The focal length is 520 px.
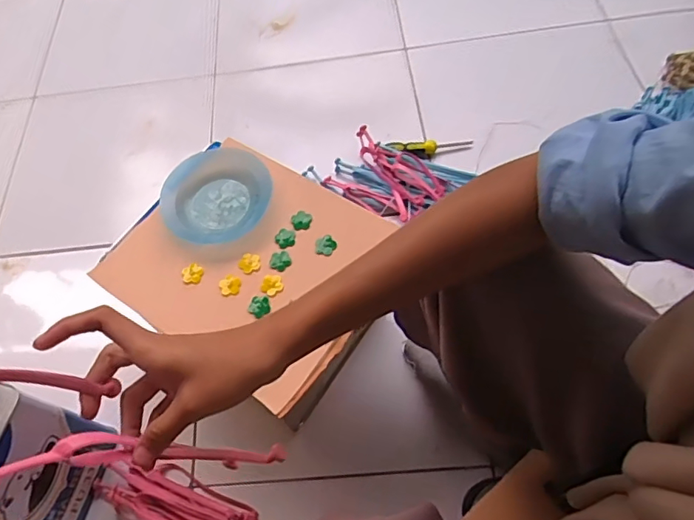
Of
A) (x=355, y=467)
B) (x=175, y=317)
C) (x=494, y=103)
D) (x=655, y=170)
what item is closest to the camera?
(x=655, y=170)

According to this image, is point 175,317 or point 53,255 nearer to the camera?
point 175,317

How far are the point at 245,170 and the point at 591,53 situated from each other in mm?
793

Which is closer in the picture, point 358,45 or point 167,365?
point 167,365

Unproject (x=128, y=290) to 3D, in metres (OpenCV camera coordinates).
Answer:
(-0.238, 0.033, 0.551)

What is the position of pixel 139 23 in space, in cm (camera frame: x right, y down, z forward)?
(-52.7, -60.0, 128.2)

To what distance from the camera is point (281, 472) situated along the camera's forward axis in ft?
2.23

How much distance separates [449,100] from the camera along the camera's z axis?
1.10m

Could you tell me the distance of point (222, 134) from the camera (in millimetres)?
2293

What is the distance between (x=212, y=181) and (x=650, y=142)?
1.452 feet

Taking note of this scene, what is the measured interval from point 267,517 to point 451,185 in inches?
21.81

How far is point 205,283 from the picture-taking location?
0.55 m

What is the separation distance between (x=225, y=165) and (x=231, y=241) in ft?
0.32

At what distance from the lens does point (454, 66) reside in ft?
3.44

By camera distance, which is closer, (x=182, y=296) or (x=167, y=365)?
(x=167, y=365)

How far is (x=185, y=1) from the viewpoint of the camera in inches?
49.52

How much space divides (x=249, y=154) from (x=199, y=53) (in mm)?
967

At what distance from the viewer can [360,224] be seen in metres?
0.57

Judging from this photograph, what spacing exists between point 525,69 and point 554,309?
798 mm

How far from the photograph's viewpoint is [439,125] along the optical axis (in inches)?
45.16

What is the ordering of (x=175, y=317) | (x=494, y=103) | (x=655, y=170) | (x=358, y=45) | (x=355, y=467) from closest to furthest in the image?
1. (x=655, y=170)
2. (x=175, y=317)
3. (x=355, y=467)
4. (x=494, y=103)
5. (x=358, y=45)

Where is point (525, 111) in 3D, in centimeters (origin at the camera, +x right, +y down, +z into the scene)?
(37.2, -31.2, 112.6)

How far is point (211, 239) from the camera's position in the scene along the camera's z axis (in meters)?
0.56
